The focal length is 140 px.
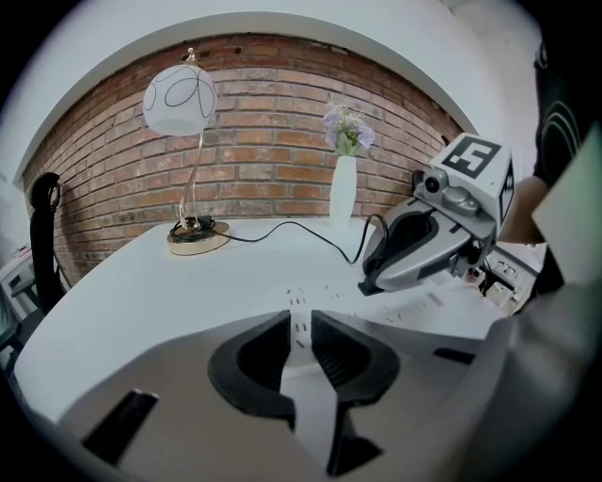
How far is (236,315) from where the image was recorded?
0.142m

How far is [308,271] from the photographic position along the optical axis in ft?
0.744

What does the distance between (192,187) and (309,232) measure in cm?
42.8

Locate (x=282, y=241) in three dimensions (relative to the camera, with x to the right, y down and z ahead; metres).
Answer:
(-0.043, 0.000, 0.332)

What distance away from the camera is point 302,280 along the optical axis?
8.16 inches

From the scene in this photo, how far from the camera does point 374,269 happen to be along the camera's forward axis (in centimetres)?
13.6

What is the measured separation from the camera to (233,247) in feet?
0.960

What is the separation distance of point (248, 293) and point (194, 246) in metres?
0.167

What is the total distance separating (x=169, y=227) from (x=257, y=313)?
48.1 centimetres

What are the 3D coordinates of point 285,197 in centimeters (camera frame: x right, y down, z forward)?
(-5.5, -15.9, 49.2)

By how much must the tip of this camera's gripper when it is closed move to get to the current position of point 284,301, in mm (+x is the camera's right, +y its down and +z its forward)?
(-28, 20, 56)

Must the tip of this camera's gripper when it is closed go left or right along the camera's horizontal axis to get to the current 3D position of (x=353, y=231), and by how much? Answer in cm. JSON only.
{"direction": "right", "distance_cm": 15.5}

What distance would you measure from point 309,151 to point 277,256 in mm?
391

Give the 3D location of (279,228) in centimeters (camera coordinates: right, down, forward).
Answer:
(-6.2, -3.9, 41.3)

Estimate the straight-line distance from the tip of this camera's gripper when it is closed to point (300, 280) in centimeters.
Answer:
9.8

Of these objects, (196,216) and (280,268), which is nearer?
(280,268)

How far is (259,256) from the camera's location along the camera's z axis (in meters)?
0.264

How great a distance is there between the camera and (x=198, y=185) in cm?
40.4

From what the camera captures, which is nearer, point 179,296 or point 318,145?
point 179,296

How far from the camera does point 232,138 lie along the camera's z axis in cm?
37.3

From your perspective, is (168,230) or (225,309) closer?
(225,309)

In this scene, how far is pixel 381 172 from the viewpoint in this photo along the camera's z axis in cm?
53.0

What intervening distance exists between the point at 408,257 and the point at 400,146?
682mm

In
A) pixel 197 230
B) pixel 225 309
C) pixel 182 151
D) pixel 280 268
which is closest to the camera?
pixel 225 309

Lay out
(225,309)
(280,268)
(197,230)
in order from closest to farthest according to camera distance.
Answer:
1. (225,309)
2. (280,268)
3. (197,230)

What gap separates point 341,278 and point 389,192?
0.579m

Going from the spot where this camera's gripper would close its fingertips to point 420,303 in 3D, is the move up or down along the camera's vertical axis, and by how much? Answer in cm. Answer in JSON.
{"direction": "down", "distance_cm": 3.1}
